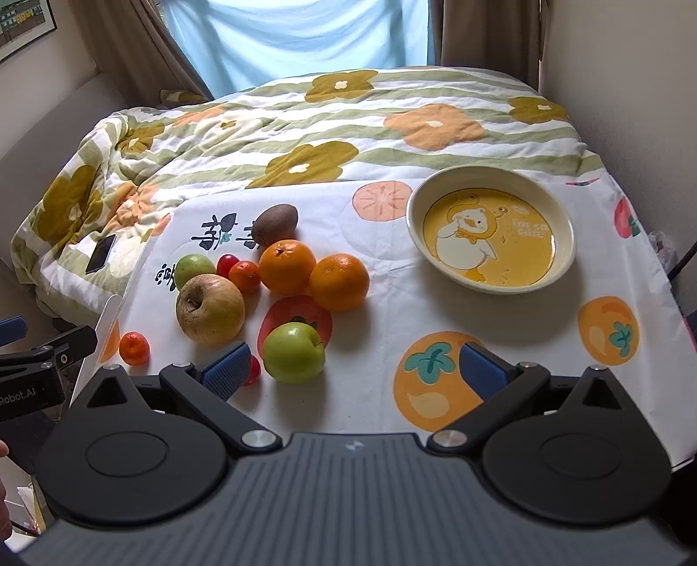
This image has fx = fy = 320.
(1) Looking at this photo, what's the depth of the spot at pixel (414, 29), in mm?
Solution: Close to 1242 millimetres.
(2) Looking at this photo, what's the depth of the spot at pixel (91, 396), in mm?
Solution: Close to 61 millimetres.
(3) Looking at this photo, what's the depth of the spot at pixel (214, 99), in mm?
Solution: Close to 1514 millimetres.
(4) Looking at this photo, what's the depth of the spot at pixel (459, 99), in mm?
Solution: Close to 938 millimetres.
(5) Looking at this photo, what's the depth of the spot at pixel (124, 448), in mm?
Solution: Close to 44 millimetres.
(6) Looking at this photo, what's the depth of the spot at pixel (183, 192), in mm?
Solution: Close to 851 millimetres.
